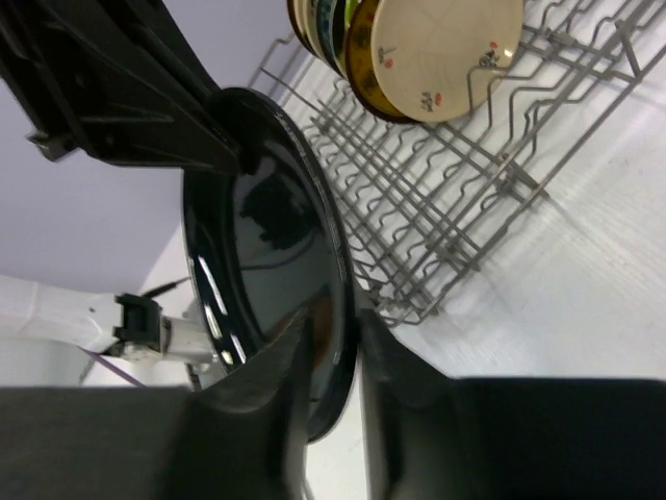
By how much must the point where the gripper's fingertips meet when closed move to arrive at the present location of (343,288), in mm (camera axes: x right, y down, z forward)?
(4, -12, -21)

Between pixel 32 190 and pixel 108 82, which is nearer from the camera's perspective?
pixel 108 82

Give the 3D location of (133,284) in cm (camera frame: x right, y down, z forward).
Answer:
(-44.5, 7.0, 88.7)

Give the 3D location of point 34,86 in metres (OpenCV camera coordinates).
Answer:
(-0.135, -0.074, 0.180)

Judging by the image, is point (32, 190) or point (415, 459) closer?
point (415, 459)

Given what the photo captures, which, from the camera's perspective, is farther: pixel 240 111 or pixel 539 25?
pixel 539 25

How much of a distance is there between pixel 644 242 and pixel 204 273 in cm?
30.1

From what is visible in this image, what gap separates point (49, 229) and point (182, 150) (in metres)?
0.71

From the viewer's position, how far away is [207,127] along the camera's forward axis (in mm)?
174

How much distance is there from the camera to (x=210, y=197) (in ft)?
0.70

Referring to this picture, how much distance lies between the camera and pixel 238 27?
0.64 m

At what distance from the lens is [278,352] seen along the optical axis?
9.9cm

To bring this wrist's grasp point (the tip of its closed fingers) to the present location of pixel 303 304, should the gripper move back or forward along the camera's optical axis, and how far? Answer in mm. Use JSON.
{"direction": "forward", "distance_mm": 34}

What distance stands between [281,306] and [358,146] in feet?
1.22

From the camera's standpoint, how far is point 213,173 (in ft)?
0.67

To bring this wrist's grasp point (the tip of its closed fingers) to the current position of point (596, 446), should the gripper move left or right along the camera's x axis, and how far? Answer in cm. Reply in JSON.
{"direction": "right", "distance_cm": 2.2}

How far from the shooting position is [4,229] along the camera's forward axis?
27.66 inches

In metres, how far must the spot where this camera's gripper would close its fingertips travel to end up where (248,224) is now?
0.08

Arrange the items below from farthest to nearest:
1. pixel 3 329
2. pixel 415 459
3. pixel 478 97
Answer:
1. pixel 3 329
2. pixel 478 97
3. pixel 415 459

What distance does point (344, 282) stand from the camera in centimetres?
12.7

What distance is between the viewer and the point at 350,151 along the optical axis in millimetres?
534

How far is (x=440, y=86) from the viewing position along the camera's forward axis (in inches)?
15.64

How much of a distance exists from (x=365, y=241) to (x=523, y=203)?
18.2cm

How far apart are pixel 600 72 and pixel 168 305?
75.1 cm

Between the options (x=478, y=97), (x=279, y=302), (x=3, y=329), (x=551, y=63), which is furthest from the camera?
(x=3, y=329)

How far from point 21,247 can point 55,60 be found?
2.405 ft

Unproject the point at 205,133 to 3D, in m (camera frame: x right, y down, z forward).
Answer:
(-0.057, -0.051, 0.175)
